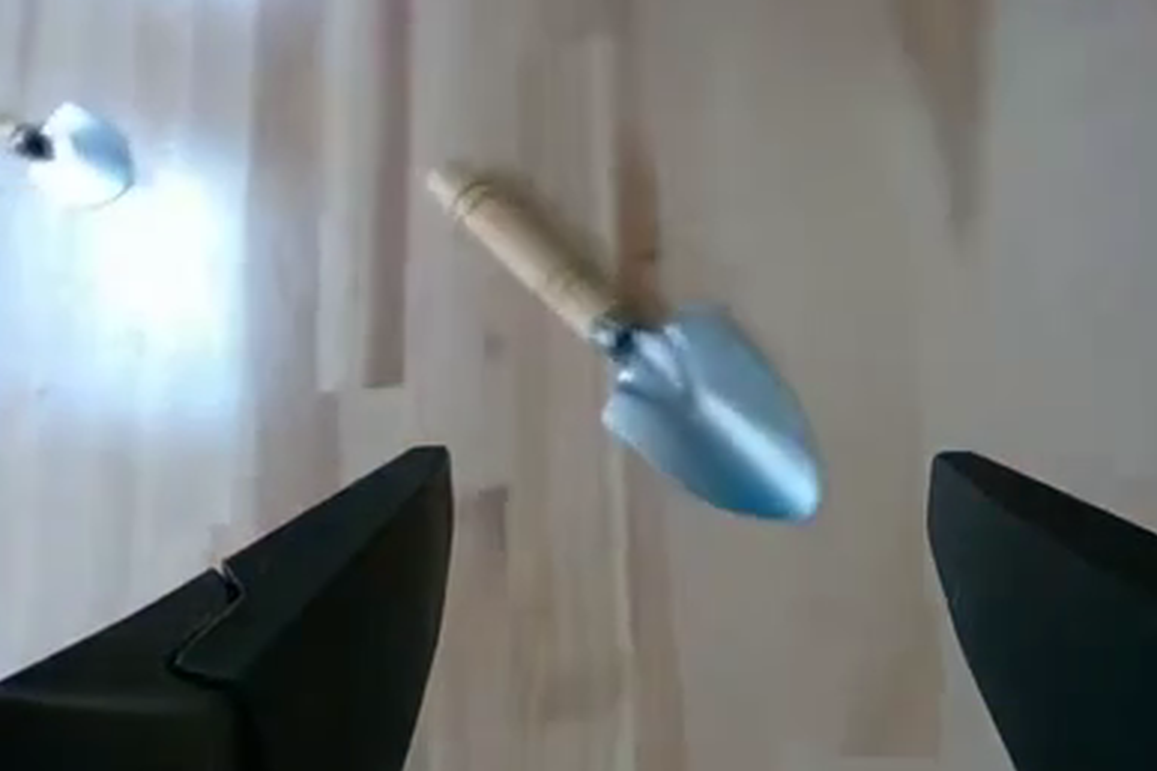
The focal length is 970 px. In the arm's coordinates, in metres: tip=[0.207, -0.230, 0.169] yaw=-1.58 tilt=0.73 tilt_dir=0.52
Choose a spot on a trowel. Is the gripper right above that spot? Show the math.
Trowel: at (704, 413)
Going straight down, the gripper lands at: (898, 554)
Gap right in the image ≈ -0.052 m
Gap up in the image ≈ 0.042 m
Image right, in the arm's axes = (cos(yaw), sin(yaw)) = (cos(-1.58), sin(-1.58)) = (-0.009, -1.000)
Image up, in the arm's axes = (-sin(yaw), cos(yaw)) = (1.000, -0.009)
Move = gap right × image right + gap up × image up = -0.052 × (-0.009, -1.000) + 0.042 × (1.000, -0.009) = (0.042, 0.052) m
Target = tip + move = (0.207, -0.230) + (0.042, 0.052) = (0.249, -0.178) m
Distance to move = √(0.042² + 0.052²) = 0.067 m
Lined up (within 0.02 m)? 0.067 ≥ 0.02, so no
